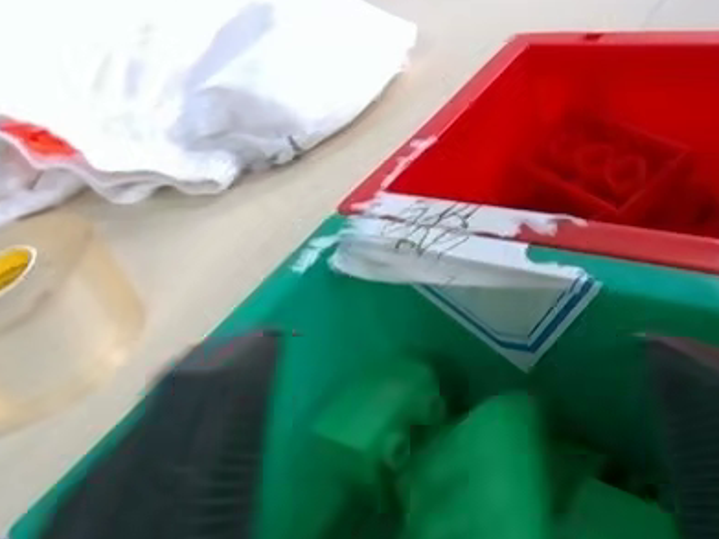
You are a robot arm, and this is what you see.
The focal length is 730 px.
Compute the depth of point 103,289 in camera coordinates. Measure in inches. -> Approximately 13.3 in.
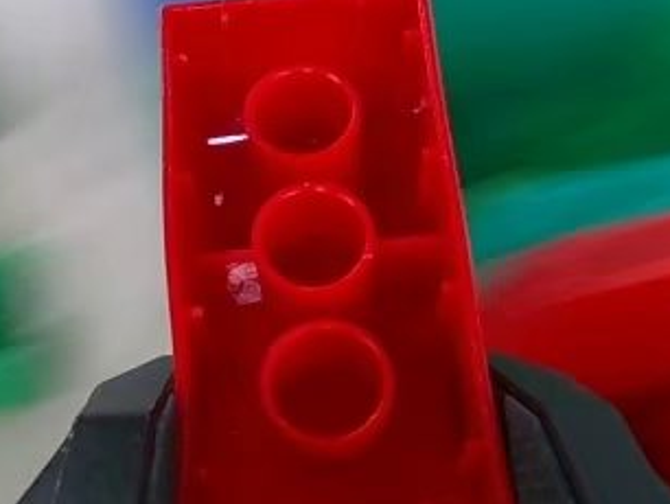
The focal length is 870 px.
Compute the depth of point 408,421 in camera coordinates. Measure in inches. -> Approximately 3.3 in.
